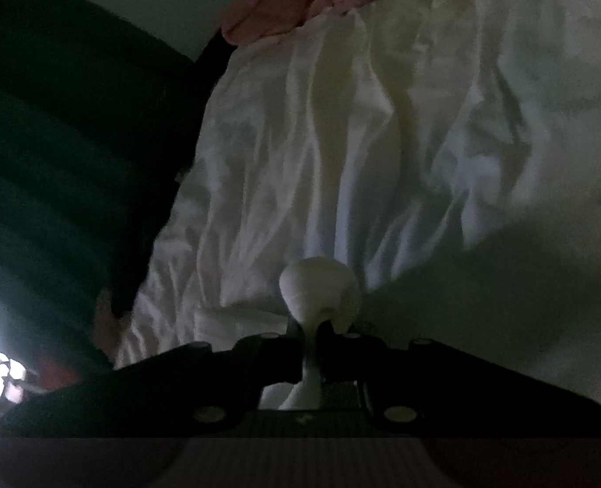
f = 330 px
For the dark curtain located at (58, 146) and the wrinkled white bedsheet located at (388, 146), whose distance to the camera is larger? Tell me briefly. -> The dark curtain lies farther out.
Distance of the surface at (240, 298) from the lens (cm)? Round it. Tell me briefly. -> Roughly 31 cm from the viewpoint.
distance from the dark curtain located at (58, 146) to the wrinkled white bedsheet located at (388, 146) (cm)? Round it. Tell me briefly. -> About 161 cm.
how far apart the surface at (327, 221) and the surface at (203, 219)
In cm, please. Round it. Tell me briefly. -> approx 25 cm
